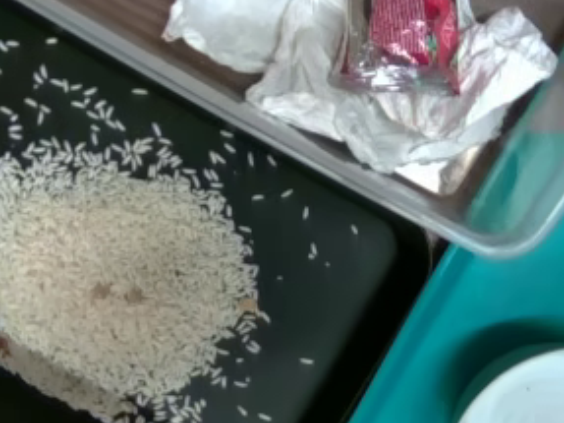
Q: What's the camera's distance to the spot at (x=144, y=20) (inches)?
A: 12.3 in
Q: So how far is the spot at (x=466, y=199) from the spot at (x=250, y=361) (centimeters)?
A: 13.6 cm
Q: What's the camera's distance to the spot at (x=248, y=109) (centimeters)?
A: 25.7 cm
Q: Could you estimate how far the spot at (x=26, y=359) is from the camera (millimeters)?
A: 335 mm
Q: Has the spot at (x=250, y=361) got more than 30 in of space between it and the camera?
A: no
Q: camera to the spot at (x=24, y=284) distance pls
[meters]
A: 0.330 m
